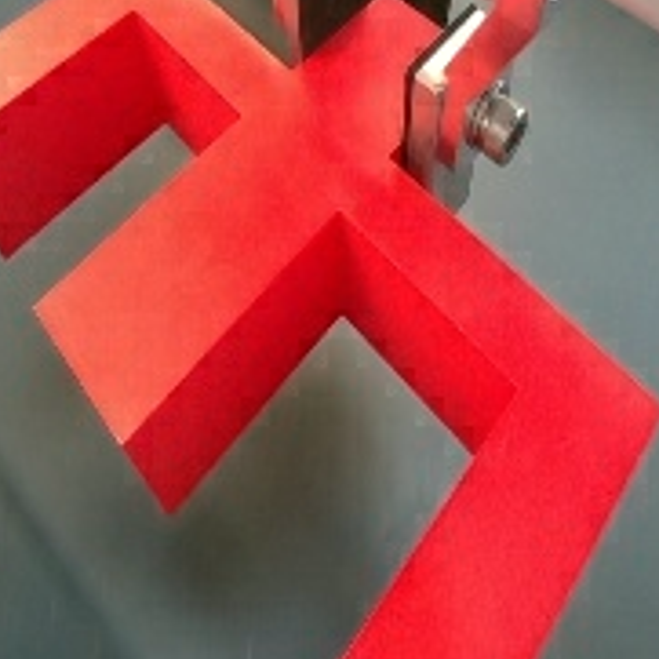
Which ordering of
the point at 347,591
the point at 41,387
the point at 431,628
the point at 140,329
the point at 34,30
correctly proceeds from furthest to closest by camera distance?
the point at 41,387, the point at 347,591, the point at 34,30, the point at 140,329, the point at 431,628

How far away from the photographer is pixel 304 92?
13.7 cm

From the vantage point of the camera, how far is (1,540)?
0.570 ft

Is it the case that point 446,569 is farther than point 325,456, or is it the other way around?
point 325,456

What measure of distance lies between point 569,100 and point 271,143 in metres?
0.21

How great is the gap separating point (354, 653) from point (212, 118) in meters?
0.10

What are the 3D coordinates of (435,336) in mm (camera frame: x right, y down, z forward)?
(22, 1, 119)

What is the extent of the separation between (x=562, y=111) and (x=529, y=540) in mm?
227

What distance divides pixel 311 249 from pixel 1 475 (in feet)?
0.45

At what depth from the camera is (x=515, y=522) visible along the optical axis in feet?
0.32

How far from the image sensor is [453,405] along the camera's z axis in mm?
127

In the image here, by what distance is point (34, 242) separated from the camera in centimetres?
23.3

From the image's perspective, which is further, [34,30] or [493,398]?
[34,30]

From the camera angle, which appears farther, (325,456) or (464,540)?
(325,456)

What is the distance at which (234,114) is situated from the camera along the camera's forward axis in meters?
0.14

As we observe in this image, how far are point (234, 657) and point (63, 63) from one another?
135 millimetres

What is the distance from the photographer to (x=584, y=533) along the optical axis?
9.6 centimetres

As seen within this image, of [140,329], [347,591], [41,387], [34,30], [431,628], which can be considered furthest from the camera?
[41,387]

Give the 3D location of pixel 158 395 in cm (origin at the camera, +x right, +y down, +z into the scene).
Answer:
(-3.2, 0.9, 10.8)

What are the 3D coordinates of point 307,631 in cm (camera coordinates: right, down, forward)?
(-0.7, 6.9, 17.8)

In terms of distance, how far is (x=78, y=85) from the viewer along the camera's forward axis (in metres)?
0.15

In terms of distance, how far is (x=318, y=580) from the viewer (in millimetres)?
184

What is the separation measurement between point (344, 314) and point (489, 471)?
0.06m
